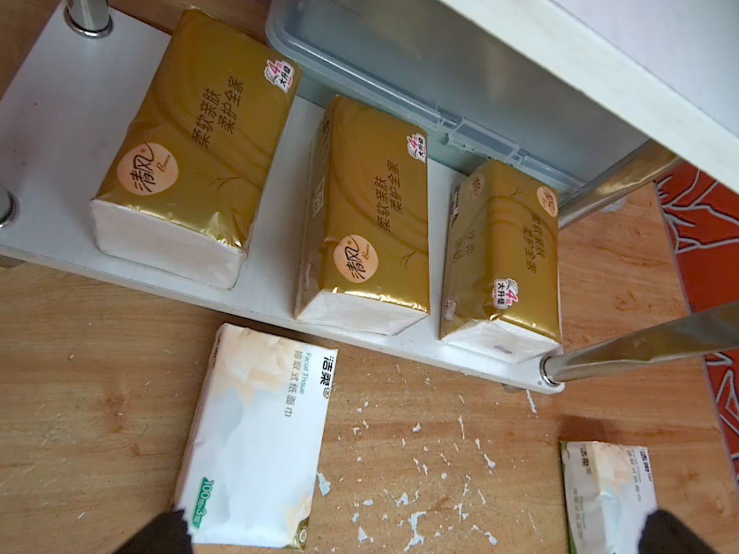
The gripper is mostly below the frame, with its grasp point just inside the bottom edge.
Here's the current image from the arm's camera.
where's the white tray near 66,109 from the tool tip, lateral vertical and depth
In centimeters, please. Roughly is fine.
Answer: left 24 cm / up 4 cm / forward 27 cm
